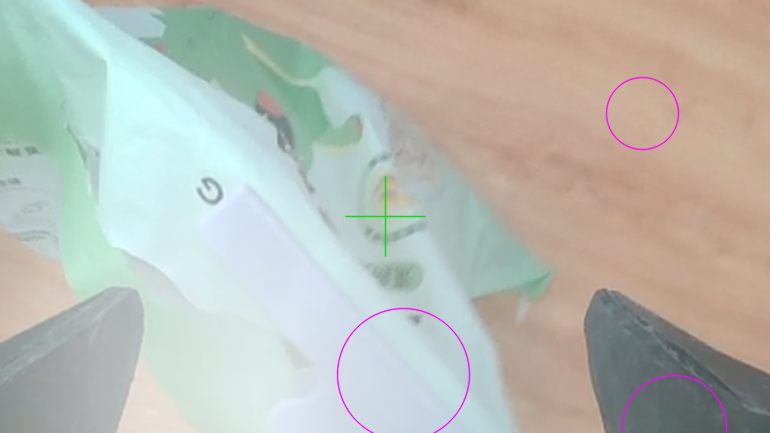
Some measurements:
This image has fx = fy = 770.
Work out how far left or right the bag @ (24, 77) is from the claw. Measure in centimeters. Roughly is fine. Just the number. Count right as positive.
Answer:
-10
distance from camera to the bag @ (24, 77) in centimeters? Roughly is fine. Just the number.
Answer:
23
